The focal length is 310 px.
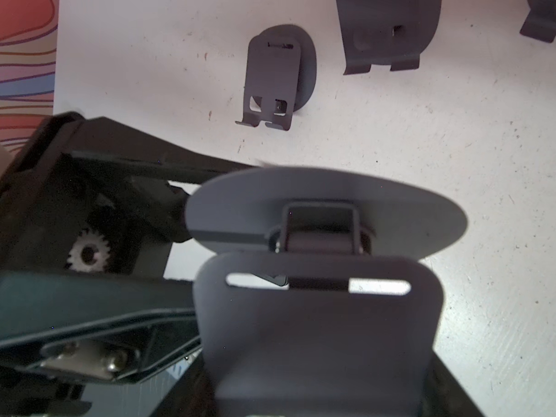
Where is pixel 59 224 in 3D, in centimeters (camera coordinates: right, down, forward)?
(-7.6, 0.5, 12.2)

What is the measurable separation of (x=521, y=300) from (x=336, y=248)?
263 millimetres

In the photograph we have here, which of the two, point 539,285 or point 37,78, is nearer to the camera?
point 539,285

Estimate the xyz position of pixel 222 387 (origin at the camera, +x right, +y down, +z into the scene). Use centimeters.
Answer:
(-1.4, 4.3, 8.6)

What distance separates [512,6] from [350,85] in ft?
0.462

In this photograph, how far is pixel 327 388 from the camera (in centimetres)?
8.2

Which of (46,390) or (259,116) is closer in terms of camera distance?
(46,390)

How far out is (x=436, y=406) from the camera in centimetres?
7.5

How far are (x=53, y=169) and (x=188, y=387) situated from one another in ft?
0.290

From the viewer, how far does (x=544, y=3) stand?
173mm

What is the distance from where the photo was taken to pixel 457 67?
23.5cm

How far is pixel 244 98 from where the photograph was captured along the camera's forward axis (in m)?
0.324

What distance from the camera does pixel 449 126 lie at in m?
0.247

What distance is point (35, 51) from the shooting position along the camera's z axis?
21.64 inches

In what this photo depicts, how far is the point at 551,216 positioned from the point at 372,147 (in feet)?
0.510

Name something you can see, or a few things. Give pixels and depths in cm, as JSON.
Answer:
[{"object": "grey metal phone stand", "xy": [317, 339], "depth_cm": 7.6}]

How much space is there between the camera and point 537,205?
22.3cm

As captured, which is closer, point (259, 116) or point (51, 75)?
point (259, 116)
